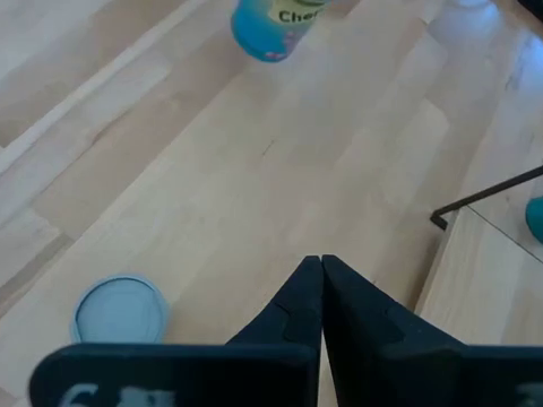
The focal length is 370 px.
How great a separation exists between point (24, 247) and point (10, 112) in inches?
4.62

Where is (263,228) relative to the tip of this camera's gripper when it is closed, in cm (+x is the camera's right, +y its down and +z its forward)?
(-2.1, 0.4, 23.8)

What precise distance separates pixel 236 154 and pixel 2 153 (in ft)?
0.639

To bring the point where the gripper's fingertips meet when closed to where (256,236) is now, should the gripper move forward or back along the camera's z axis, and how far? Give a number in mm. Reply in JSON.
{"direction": "forward", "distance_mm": 234}

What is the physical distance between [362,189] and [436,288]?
12.4cm

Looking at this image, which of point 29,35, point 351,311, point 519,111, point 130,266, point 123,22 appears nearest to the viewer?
point 351,311

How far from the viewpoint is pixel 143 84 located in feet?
1.167

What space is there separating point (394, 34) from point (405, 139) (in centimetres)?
15.4

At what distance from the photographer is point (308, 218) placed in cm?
36.3

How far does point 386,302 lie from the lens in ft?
0.241

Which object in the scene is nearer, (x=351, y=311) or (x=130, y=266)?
(x=351, y=311)

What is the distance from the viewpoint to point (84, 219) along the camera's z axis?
1.004 feet

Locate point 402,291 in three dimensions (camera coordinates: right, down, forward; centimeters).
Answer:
(13.4, 9.0, 36.9)

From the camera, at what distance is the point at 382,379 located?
5.5 centimetres

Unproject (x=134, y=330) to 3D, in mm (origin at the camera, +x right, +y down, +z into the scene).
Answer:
(-99, 92, 265)

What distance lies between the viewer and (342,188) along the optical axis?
0.385 metres

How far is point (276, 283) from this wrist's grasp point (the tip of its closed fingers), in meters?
0.233

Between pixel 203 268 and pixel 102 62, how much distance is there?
8.53 inches

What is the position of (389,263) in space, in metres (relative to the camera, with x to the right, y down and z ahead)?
(0.123, 0.063, 0.374)

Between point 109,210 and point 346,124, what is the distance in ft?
0.854

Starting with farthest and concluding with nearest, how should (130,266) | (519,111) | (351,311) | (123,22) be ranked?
(519,111), (123,22), (130,266), (351,311)

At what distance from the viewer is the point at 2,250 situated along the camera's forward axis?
0.283 m

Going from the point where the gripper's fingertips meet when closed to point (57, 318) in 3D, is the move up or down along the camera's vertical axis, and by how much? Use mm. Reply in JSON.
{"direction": "down", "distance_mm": 67}

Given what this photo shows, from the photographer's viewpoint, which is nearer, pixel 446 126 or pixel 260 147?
pixel 260 147

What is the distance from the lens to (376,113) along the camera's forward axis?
42.8 centimetres

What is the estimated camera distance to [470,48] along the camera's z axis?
0.513m

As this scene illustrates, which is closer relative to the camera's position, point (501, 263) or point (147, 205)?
point (147, 205)
